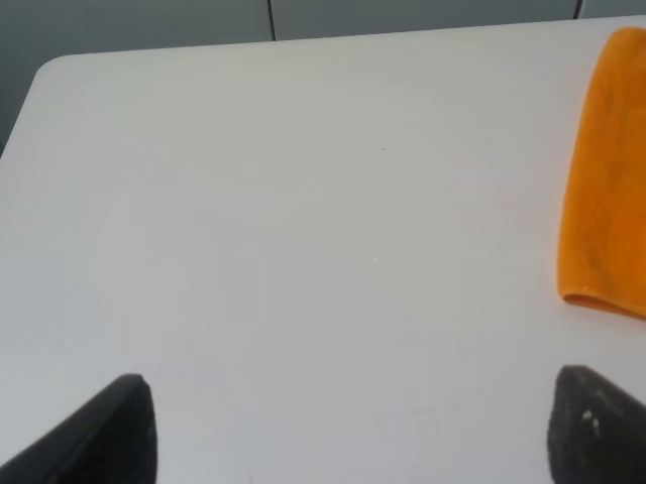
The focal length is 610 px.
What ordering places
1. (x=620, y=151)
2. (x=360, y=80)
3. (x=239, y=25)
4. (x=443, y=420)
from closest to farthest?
(x=443, y=420) < (x=620, y=151) < (x=360, y=80) < (x=239, y=25)

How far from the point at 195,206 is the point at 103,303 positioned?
0.361 feet

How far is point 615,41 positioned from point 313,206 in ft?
0.991

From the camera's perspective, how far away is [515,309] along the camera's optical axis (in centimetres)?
44.1

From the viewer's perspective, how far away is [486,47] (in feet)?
2.103

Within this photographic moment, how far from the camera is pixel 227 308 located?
44.9cm

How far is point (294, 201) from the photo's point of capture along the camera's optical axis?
1.688 feet

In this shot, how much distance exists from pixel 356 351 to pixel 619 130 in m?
0.282

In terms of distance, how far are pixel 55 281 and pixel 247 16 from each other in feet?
1.432

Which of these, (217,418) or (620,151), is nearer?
(217,418)

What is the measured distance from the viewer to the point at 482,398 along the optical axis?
15.69 inches

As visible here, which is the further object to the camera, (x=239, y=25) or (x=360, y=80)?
(x=239, y=25)

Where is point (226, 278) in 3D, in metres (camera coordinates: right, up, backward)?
(-0.072, -0.030, -0.466)

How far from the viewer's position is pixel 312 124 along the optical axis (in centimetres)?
57.5

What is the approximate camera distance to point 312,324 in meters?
0.438

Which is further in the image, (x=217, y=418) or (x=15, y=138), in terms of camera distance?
(x=15, y=138)

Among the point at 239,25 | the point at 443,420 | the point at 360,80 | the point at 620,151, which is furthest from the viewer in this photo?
the point at 239,25

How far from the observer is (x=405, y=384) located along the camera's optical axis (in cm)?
40.6

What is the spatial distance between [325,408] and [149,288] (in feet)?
0.537

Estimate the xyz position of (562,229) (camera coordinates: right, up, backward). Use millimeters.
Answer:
(179, 7, -460)

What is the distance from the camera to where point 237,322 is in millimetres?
441

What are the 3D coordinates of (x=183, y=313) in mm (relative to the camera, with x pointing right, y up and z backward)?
(-101, -54, -448)

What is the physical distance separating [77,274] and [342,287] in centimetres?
20.4
